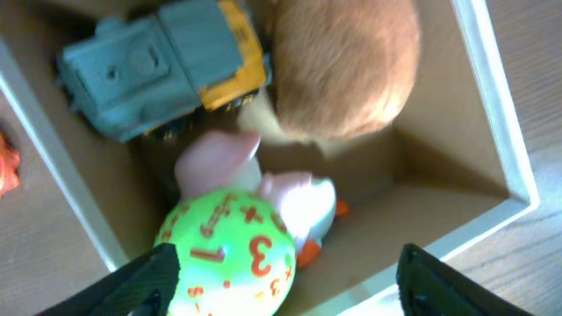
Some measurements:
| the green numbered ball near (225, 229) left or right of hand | left |
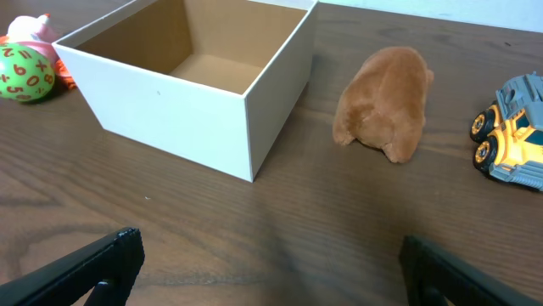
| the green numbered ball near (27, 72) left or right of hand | left |
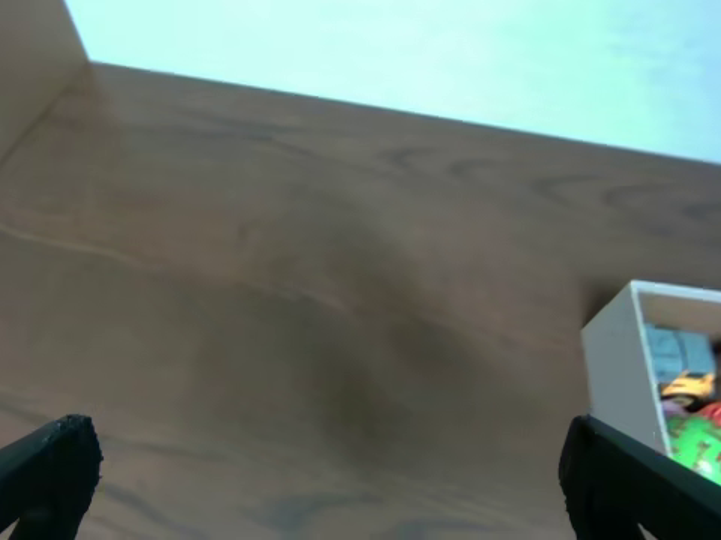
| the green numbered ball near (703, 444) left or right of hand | right |
